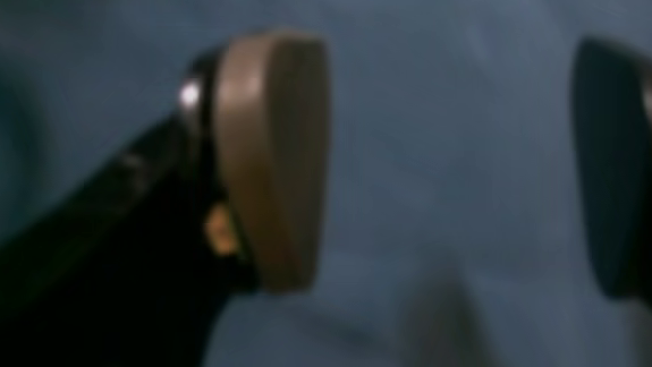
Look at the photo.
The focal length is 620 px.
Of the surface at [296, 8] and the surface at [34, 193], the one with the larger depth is the surface at [34, 193].
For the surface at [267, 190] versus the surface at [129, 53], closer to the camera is the surface at [267, 190].
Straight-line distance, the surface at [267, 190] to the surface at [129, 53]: 14.8 cm.
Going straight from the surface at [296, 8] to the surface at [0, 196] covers 12.5 cm.
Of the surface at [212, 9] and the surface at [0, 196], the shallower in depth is the surface at [212, 9].
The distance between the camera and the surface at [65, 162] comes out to 22.6 cm.
